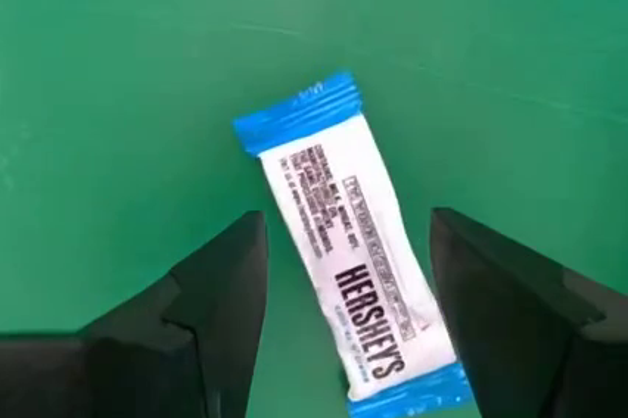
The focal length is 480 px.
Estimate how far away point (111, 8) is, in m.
0.128
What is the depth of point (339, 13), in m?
0.130
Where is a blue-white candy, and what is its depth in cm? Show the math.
Pixel: (344, 259)
Endpoints: (308, 273), (406, 236)
Size in pixels = √((406 − 308)² + (273 − 236)²) = 105 px
Physical size ≈ 2.8 cm
Distance from the camera = focal length × physical size / size in pixels = 480 × 2.8 / 105 = 12.8 cm
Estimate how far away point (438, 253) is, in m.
0.099
